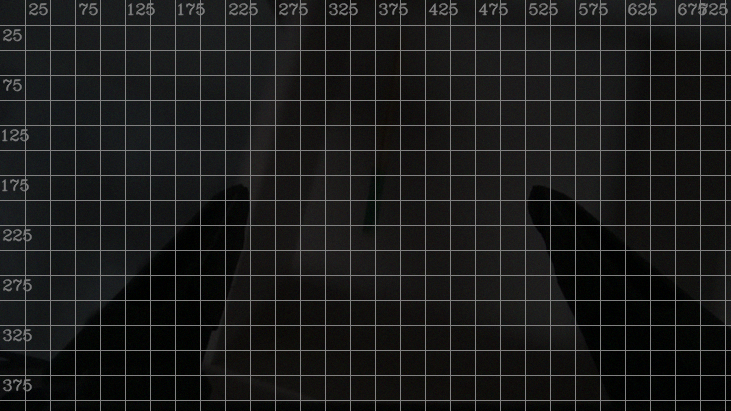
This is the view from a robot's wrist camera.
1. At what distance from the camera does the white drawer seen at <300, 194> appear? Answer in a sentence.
Along the camera's viewing axis, the white drawer seen at <300, 194> is 39.8 centimeters out.
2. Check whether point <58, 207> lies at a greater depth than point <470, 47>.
Yes.
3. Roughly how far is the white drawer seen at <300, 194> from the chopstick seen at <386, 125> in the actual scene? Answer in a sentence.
The white drawer seen at <300, 194> and the chopstick seen at <386, 125> sit about 12.7 centimeters from each other.
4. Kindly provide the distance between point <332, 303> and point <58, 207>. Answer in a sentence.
The direct distance between point <332, 303> and point <58, 207> works out to 80.6 centimeters.
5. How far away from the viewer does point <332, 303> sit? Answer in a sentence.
The camera sees point <332, 303> at a depth of 41.3 centimeters.
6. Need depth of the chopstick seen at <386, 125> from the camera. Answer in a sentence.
The chopstick seen at <386, 125> appears at a camera distance of 42.8 centimeters.
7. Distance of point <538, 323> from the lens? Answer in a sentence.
The distance between the camera and point <538, 323> comes out to 38.8 centimeters.
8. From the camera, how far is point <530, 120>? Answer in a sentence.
In camera coordinates, point <530, 120> has a depth of 41.1 centimeters.
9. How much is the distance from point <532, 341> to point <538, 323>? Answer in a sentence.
The segment joining point <532, 341> and point <538, 323> has a length of 2.0 centimeters.
